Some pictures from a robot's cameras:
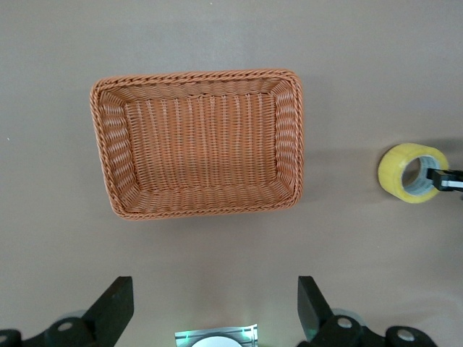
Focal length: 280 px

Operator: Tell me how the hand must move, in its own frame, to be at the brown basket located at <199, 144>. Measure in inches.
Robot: To get to the brown basket located at <199, 144>: 2.2 inches to the left, 3.5 inches up and 14.8 inches forward.
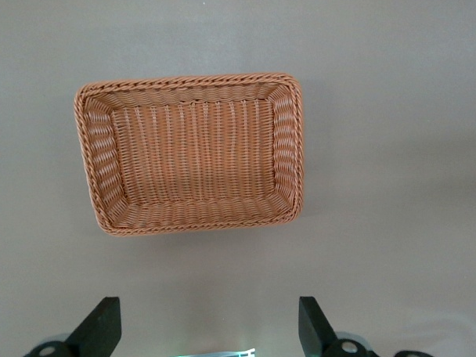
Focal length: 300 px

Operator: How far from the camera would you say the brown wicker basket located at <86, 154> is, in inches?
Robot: Close to 18.1 inches.
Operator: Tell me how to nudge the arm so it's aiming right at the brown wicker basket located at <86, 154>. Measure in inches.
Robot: 8.2 inches to the left and 3.5 inches up should do it.
